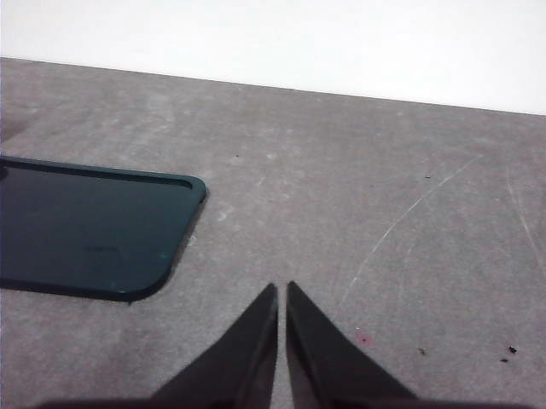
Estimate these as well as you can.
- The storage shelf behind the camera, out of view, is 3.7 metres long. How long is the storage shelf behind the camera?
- The storage shelf is 3.7 metres long.
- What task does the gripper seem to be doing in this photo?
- Unclear; no task is evident
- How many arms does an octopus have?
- An octopus has eight arms.
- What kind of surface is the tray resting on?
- A worn grey tabletop
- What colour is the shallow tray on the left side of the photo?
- Black or very dark
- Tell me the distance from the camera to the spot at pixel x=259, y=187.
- 15.8 in
